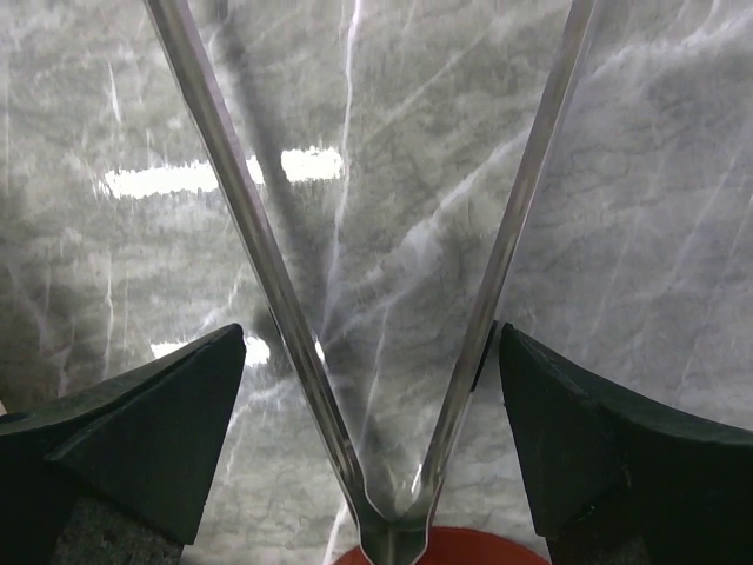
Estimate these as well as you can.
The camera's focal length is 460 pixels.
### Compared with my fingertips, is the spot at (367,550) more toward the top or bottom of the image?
bottom

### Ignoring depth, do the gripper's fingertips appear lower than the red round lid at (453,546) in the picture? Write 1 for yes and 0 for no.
0

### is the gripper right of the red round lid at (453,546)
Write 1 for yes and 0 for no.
0

